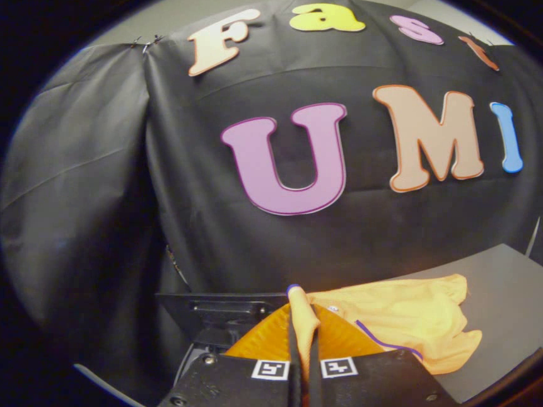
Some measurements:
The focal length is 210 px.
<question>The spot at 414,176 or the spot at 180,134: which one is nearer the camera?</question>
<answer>The spot at 414,176.</answer>
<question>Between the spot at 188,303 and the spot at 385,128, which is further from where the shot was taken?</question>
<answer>The spot at 385,128.</answer>
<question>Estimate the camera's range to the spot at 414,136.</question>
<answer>Around 0.372 meters.</answer>
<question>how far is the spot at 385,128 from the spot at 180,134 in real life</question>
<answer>Around 0.504 meters.</answer>
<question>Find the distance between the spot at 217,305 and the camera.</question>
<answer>Around 0.316 meters.</answer>
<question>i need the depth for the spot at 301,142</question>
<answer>Around 0.451 meters.</answer>
